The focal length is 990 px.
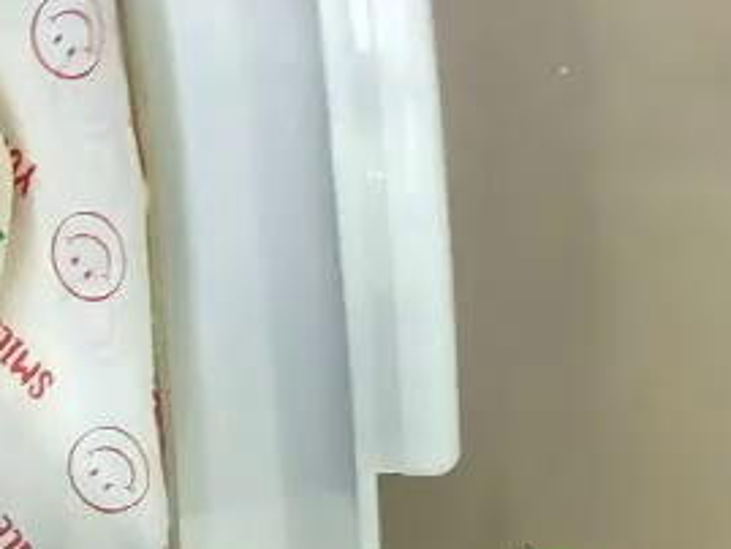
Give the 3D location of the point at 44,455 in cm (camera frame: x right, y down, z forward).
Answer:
(-6.6, 3.8, 19.5)

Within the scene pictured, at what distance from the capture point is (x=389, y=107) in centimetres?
16.4

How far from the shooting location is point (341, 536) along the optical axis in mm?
190

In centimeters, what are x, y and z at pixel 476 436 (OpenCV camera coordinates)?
(2.4, 3.3, 20.2)

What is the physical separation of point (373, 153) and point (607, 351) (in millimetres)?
69

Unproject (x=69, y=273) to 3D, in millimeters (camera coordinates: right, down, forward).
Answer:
(-59, 0, 189)

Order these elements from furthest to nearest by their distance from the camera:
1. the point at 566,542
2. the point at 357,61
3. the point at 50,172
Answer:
1. the point at 566,542
2. the point at 50,172
3. the point at 357,61

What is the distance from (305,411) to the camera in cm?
19.0

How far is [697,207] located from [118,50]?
0.389ft

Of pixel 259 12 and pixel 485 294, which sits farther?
pixel 485 294

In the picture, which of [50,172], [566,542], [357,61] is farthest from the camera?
[566,542]

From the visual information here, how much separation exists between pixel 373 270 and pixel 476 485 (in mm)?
61

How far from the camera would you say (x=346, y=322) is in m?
0.184

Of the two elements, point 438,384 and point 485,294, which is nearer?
point 438,384

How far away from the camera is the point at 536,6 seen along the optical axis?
0.185 meters

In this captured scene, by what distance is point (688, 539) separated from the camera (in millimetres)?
207

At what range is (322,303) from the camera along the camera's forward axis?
185mm

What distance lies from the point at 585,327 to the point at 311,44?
7.9 cm

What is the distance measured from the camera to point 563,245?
19.4 cm

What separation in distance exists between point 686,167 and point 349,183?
0.072 metres

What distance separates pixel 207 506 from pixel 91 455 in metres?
0.027

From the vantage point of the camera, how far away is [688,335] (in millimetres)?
198

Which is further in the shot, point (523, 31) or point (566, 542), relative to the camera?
point (566, 542)
